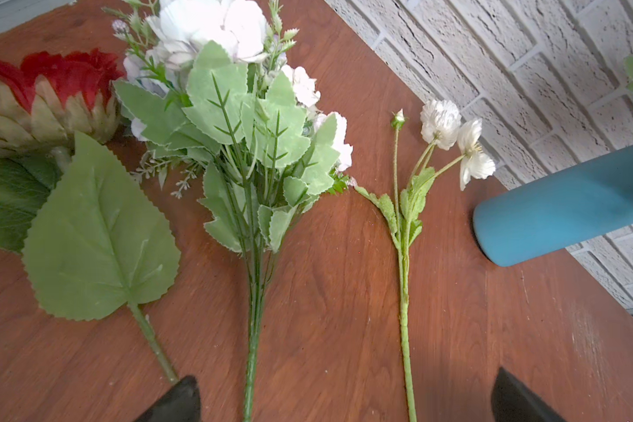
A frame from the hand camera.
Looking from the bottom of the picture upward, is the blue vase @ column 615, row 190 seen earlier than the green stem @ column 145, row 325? no
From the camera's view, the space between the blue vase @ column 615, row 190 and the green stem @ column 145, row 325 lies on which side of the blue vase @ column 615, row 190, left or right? left
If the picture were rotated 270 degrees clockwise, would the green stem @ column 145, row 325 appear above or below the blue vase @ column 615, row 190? below
